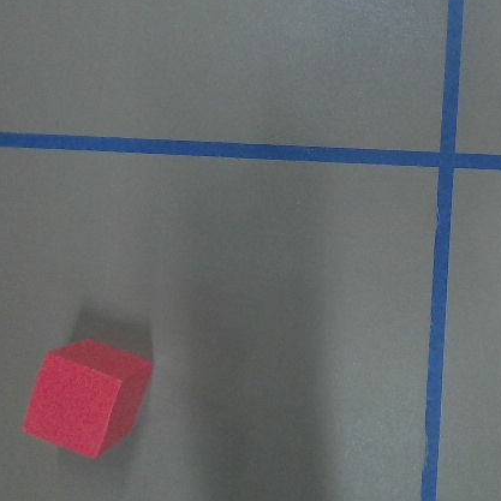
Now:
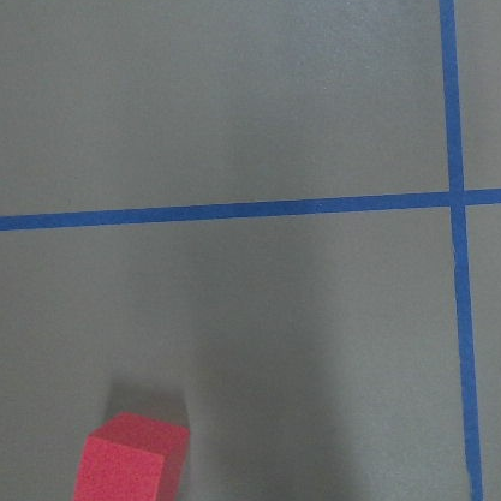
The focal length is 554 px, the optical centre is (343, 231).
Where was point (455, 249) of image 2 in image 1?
[439, 211]
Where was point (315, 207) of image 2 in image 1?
[303, 153]
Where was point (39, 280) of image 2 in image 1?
[20, 197]
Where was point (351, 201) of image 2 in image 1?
[340, 151]
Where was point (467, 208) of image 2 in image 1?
[456, 171]
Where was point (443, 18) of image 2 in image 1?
out of view
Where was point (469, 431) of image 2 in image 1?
[432, 395]
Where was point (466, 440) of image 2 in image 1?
[429, 403]
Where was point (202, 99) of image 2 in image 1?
[202, 33]
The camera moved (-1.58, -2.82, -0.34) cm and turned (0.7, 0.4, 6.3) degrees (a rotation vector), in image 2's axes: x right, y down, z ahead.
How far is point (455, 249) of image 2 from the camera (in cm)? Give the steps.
In image 1: (439, 211)
Lens distortion: small
Corrected for the turn = (439, 211) rotated by (-0.7, -0.4, -6.3) degrees = (433, 208)
Shift in y = 208 - 249 = -41 px
Pixels from centre = 208 - 231 = -23 px
Depth = (focal length × move down - pixels from centre × move ahead) / shift = (554 × (-2.82) - (-23) × (-0.34)) / (-41) = (-1562.28 - 7.82) / (-41) = -1570.1 / (-41) = 38.3 cm
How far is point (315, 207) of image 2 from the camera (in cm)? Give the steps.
In image 1: (303, 153)
Lens distortion: small
Corrected for the turn = (303, 153) rotated by (-0.7, -0.4, -6.3) degrees = (291, 165)
Shift in y = 165 - 207 = -42 px
Pixels from centre = 165 - 231 = -66 px
Depth = (focal length × move down - pixels from centre × move ahead) / shift = (554 × (-2.82) - (-66) × (-0.34)) / (-42) = (-1562.28 - 22.44) / (-42) = -1584.72 / (-42) = 37.7 cm
